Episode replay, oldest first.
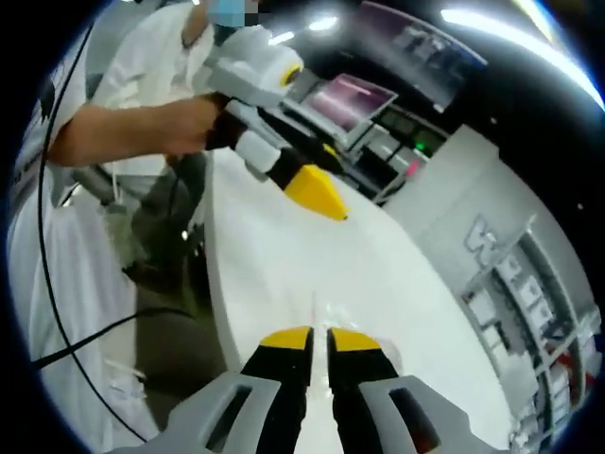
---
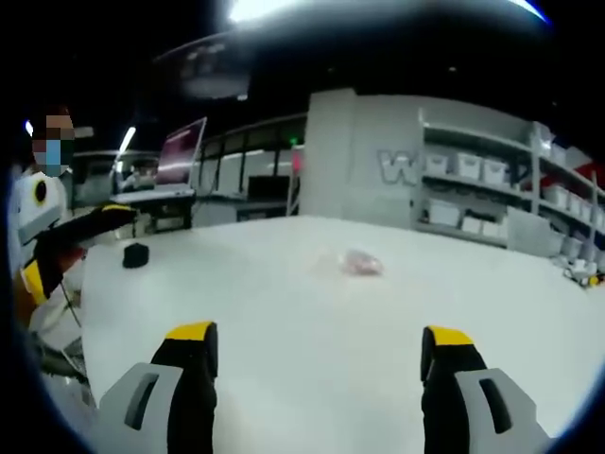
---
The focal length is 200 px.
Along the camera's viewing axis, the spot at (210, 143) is 340.2 centimetres out.
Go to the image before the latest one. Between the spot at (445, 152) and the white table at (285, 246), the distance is 247.1 centimetres.
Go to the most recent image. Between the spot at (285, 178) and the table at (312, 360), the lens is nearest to the table at (312, 360).
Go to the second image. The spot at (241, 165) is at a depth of 316.3 centimetres.
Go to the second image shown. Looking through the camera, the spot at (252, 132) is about 299.4 centimetres away.
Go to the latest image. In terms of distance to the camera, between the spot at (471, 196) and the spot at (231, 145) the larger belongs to the spot at (231, 145).
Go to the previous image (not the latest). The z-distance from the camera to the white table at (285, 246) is 19.3 centimetres.
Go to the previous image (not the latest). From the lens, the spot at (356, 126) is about 44.6 centimetres away.
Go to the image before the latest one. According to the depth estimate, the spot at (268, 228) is 19.4 centimetres from the camera.
